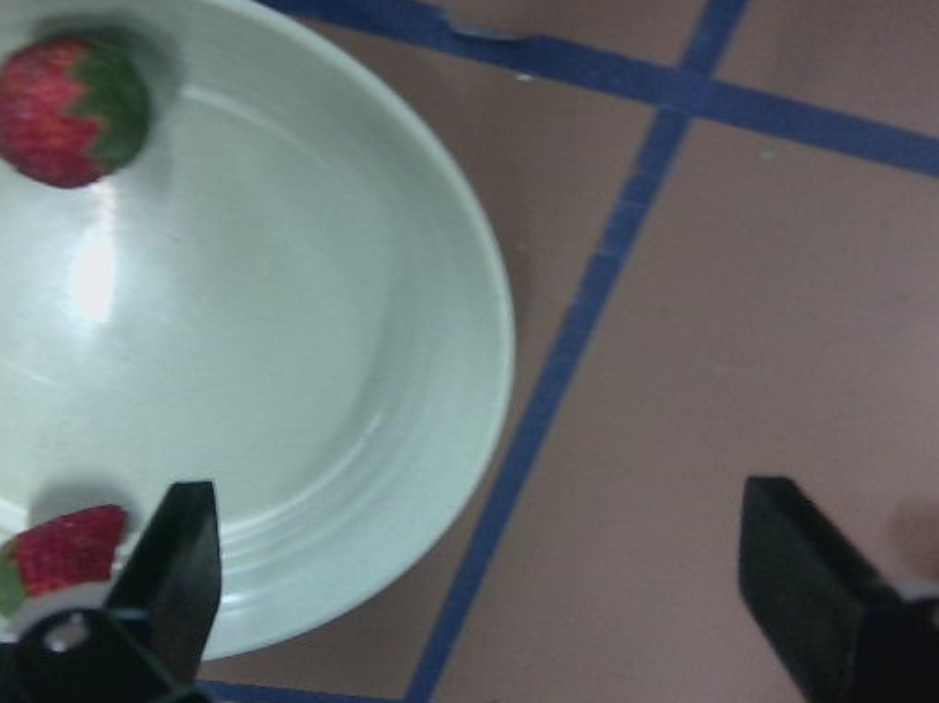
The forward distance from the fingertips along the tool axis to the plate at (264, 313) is 63 mm.
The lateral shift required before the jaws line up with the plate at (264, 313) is 51 mm to the left.
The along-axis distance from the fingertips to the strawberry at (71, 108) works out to 30 mm.
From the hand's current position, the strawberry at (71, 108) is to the left.
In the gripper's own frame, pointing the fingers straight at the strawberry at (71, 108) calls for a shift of 82 mm to the left and 70 mm up.
